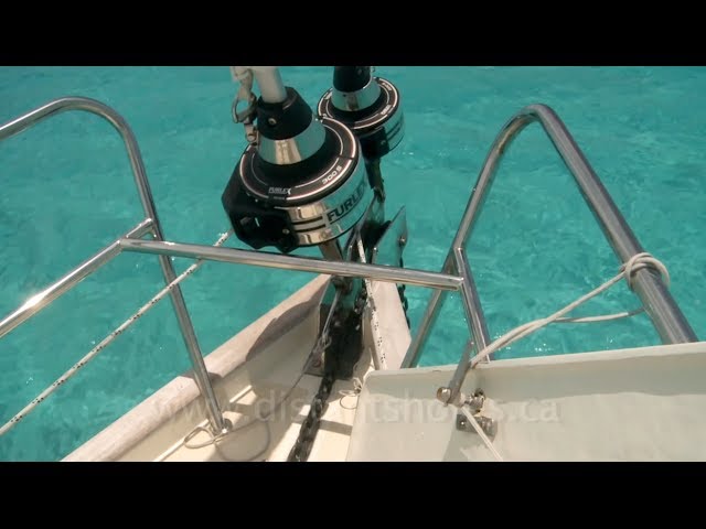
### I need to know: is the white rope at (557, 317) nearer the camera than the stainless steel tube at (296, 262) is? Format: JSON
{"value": true}

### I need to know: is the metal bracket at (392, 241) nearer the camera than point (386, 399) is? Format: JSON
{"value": false}

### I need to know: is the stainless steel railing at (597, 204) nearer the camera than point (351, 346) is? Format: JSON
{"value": true}

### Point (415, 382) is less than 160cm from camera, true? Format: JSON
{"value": true}

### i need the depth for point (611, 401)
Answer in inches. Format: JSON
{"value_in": 32}

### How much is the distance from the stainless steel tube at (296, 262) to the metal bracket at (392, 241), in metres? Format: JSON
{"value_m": 0.59}

